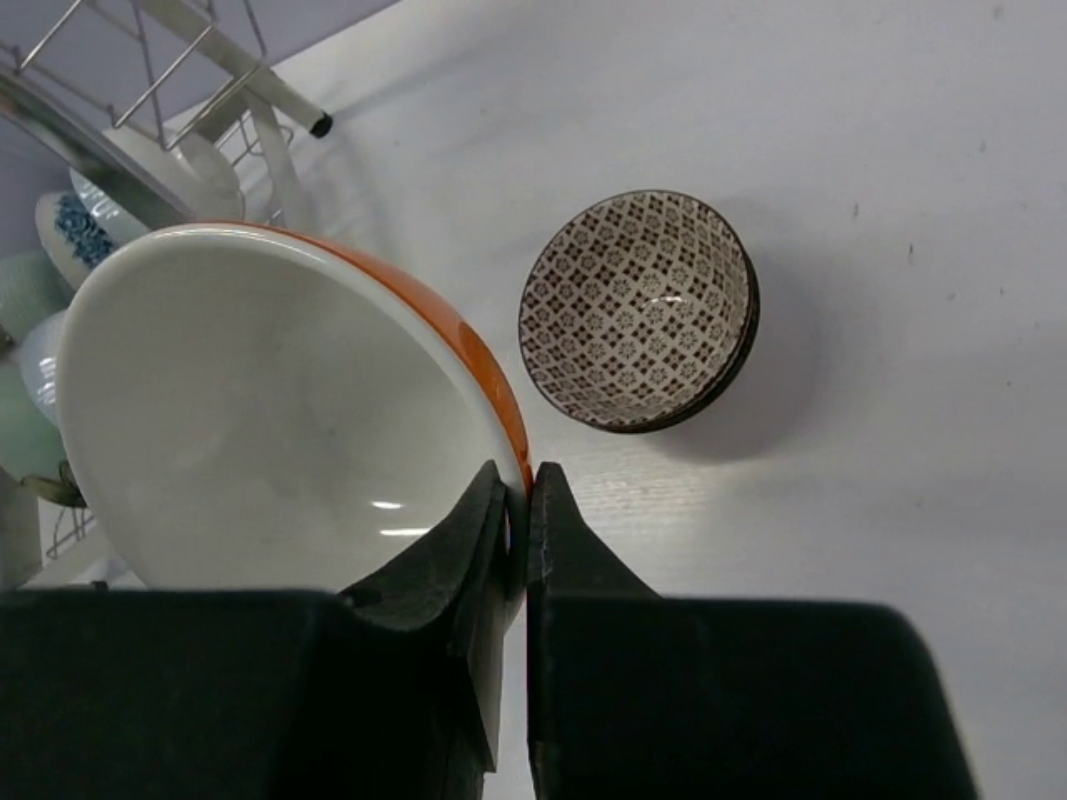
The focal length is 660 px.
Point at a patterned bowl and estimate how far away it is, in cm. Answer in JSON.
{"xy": [639, 315], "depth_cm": 35.8}
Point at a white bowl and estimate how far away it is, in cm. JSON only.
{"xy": [279, 409], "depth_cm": 18.1}
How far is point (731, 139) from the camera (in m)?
0.384
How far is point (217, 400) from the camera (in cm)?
17.2
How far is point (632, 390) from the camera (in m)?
0.346
